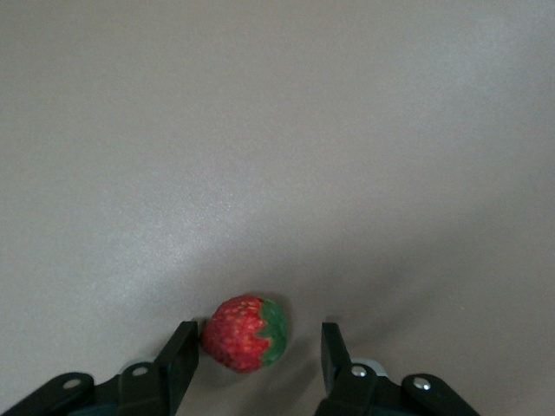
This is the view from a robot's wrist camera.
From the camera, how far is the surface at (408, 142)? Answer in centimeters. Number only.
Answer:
18.0
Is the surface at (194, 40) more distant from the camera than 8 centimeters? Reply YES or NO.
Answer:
YES
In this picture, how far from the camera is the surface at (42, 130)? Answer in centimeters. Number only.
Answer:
16.5
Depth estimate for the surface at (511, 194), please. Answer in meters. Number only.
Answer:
0.181
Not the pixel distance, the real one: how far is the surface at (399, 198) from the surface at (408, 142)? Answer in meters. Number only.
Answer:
0.031
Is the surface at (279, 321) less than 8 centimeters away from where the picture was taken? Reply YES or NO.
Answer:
NO
